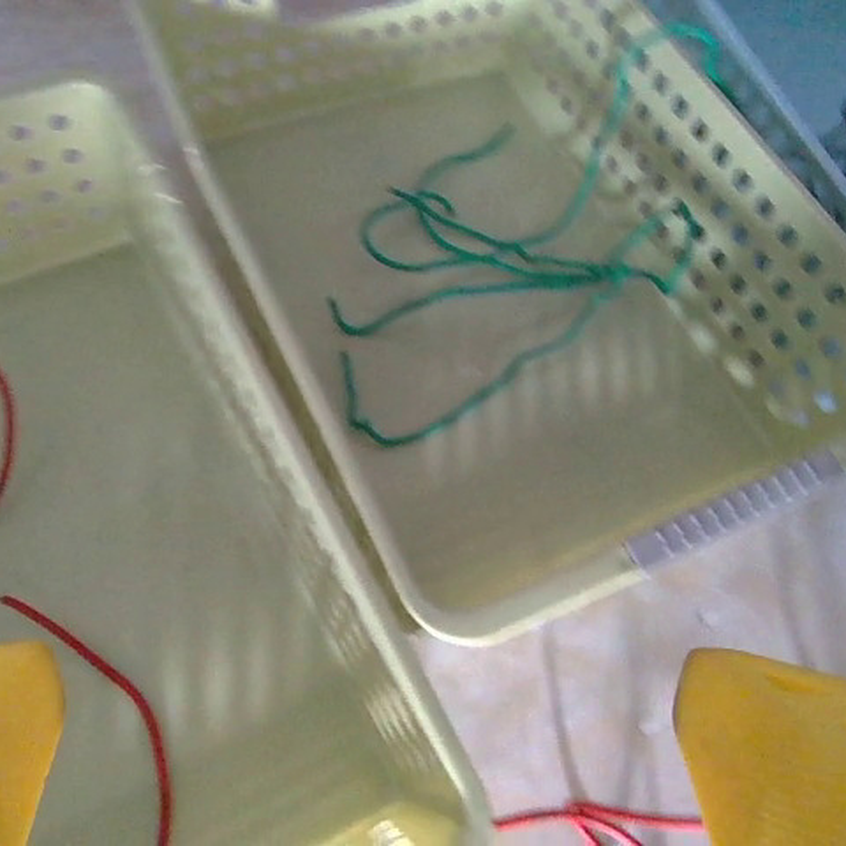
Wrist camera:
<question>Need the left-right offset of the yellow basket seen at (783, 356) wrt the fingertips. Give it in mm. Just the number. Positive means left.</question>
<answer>-174</answer>
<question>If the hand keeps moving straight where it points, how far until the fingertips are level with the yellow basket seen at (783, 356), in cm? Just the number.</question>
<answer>20.4</answer>
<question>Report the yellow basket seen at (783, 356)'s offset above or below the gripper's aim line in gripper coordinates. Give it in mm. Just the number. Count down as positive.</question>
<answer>27</answer>
